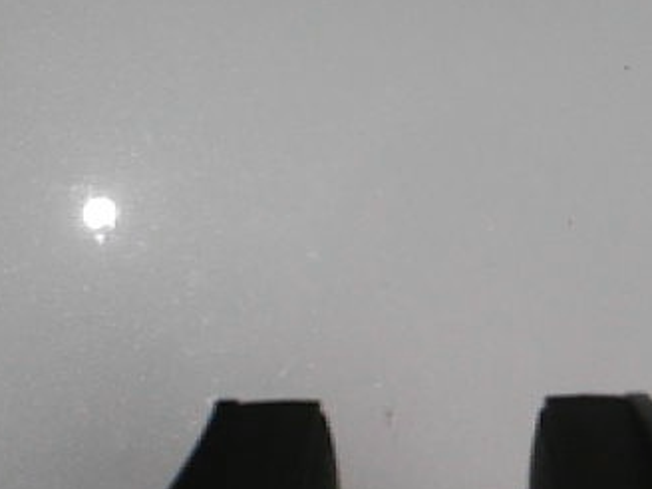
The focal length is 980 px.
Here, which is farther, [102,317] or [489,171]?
[489,171]

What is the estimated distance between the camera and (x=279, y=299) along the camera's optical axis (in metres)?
0.353

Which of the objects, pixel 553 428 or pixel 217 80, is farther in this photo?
pixel 217 80

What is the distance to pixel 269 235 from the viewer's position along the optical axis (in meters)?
0.366

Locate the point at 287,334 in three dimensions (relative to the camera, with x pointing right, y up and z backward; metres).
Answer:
(-0.013, -0.032, -0.347)

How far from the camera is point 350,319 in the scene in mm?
350

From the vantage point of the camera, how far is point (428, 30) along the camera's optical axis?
0.415 meters

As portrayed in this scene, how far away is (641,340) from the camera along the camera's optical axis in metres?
0.346

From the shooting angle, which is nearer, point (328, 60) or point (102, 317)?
point (102, 317)

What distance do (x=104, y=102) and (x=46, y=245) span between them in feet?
0.216

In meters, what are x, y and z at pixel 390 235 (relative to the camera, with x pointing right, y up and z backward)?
(0.024, 0.003, -0.366)

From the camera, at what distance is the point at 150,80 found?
401 millimetres

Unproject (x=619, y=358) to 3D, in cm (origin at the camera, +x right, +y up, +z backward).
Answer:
(10.4, -4.1, -34.2)

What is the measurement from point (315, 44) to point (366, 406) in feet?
0.523

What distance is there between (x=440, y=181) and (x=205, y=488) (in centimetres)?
29.2

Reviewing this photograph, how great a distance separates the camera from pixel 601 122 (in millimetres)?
392

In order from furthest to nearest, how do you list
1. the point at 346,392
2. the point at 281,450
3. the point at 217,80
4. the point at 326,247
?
the point at 217,80 > the point at 326,247 > the point at 346,392 > the point at 281,450

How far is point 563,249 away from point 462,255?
0.127 feet

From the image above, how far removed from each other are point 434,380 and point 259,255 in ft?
0.259

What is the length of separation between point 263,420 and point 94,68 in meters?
0.322

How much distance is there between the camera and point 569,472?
98mm

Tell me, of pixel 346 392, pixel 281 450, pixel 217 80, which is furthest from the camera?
pixel 217 80

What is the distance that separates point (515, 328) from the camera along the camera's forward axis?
34.8 centimetres
